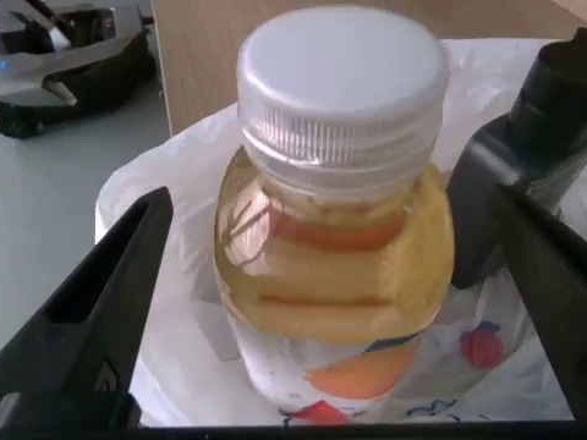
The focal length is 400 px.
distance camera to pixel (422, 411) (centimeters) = 17.2
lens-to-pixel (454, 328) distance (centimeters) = 20.1
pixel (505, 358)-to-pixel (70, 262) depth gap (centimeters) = 90.2
